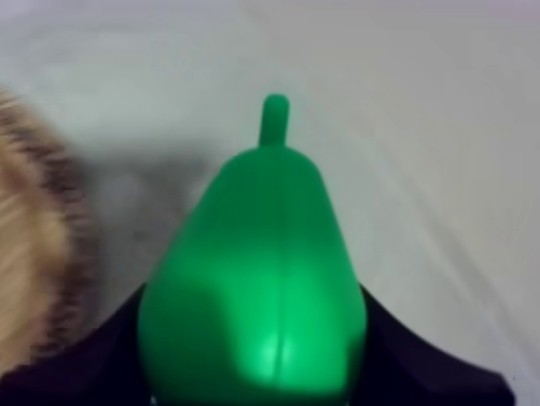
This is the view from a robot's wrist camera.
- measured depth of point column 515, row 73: 30.2 centimeters
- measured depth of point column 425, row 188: 46.5 centimeters
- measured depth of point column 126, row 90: 36.3 centimeters
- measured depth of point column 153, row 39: 37.9 centimeters
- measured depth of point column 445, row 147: 40.6 centimeters
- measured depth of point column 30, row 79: 32.7 centimeters
